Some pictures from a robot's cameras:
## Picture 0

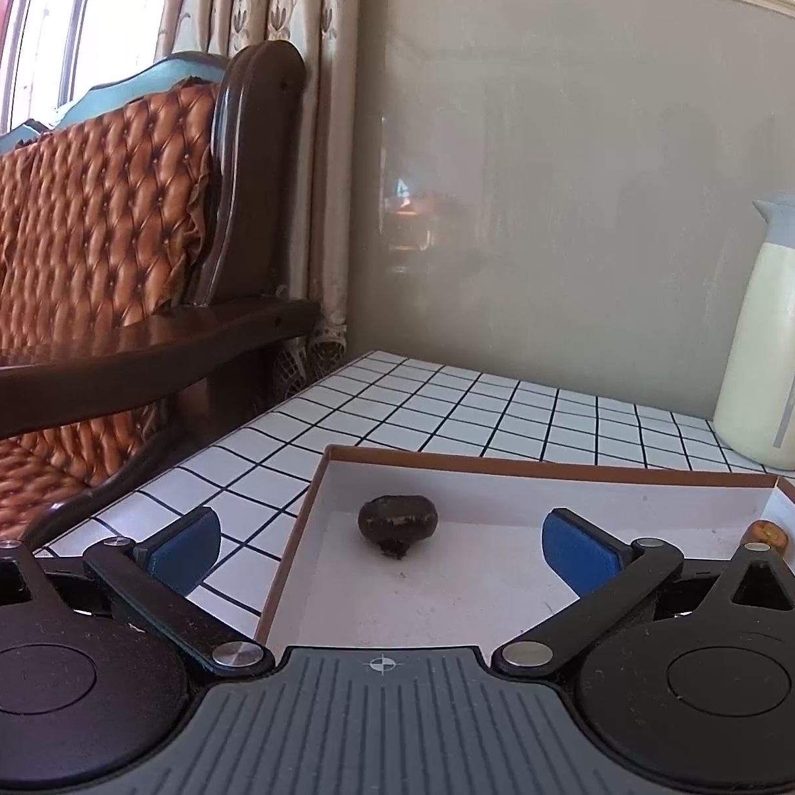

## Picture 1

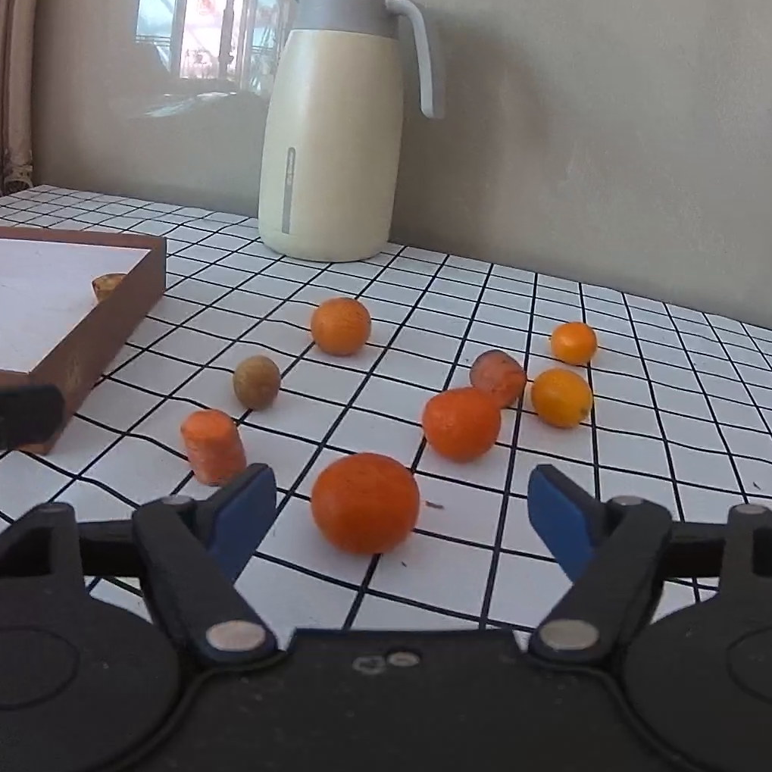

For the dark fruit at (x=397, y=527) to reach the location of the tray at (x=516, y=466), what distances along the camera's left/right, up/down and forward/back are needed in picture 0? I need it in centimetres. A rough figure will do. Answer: right: 7 cm / up: 3 cm / forward: 3 cm
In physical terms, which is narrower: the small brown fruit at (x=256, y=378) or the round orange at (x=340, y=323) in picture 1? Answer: the small brown fruit
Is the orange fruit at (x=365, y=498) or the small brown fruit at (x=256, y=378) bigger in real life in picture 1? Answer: the orange fruit
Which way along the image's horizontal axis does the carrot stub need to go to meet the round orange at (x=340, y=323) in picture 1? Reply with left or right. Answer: right
